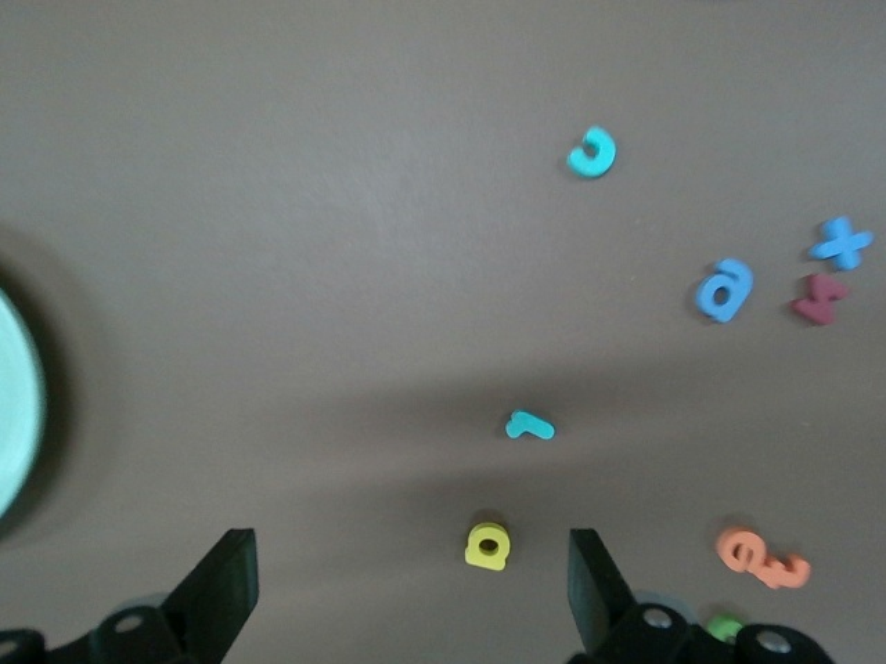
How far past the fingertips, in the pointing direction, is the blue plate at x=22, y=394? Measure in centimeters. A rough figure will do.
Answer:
12
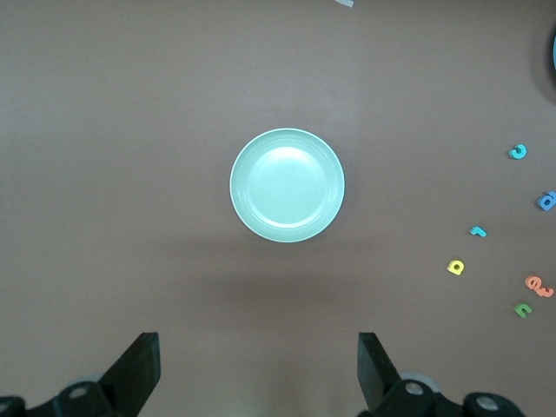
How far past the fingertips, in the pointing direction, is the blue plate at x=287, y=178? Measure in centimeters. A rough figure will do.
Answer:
44
